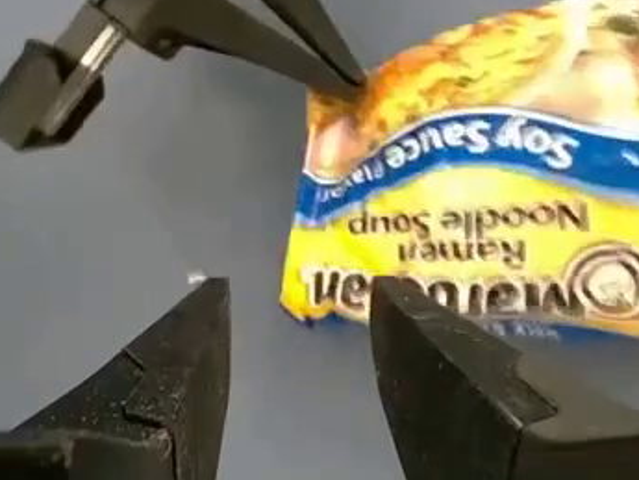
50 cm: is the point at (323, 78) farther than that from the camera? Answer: no
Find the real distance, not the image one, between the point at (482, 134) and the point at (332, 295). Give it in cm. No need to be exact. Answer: 7
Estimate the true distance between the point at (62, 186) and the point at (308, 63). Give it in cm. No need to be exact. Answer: 15
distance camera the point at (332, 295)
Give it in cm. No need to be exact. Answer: 19
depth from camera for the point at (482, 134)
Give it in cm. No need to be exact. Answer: 18
